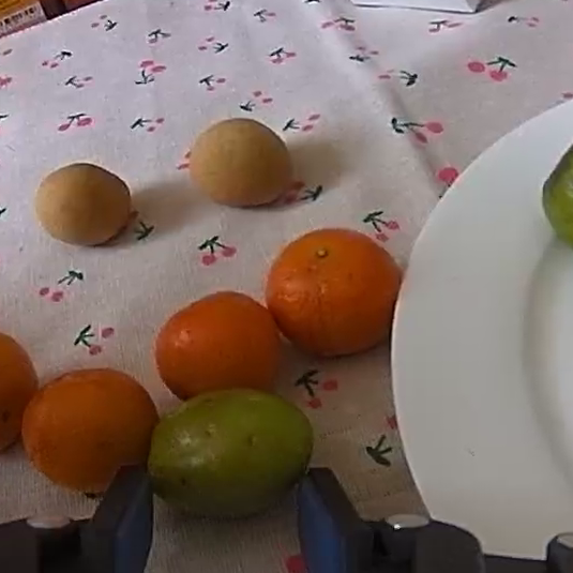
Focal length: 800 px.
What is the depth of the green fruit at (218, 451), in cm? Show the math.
True span: about 3.2 cm
Endpoints: (151, 445), (308, 461)
Apparent span = sqrt((308 - 151)^2 + (461 - 445)^2) = 158 px
Distance = focal length * true span / apparent span = 800 * 3.2 / 158 = 16.2 cm
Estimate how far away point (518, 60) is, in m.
0.263
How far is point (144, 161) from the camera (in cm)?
27.2
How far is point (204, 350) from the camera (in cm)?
17.7
